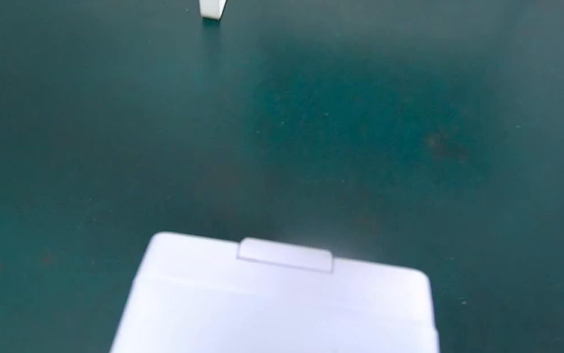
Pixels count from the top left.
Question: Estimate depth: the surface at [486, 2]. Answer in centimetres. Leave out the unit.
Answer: 29.8

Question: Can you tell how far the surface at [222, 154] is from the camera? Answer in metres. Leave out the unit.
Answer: 0.200

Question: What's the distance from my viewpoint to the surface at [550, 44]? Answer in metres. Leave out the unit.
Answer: 0.277

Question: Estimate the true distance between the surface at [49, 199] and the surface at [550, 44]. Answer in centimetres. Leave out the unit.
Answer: 32.2

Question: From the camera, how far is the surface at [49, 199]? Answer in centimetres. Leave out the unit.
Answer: 17.6

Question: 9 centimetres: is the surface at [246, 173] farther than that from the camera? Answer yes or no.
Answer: Yes.

